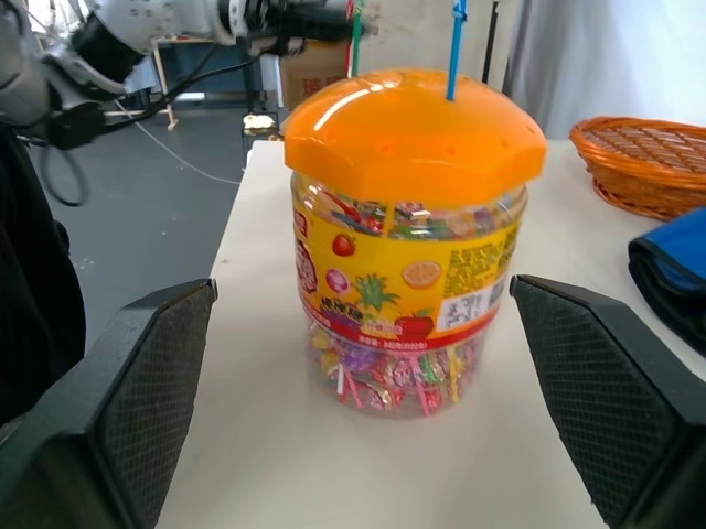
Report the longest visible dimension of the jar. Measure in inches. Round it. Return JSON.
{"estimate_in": 8}
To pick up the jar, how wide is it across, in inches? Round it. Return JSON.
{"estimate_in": 5}
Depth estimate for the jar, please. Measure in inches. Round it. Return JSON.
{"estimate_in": 7}
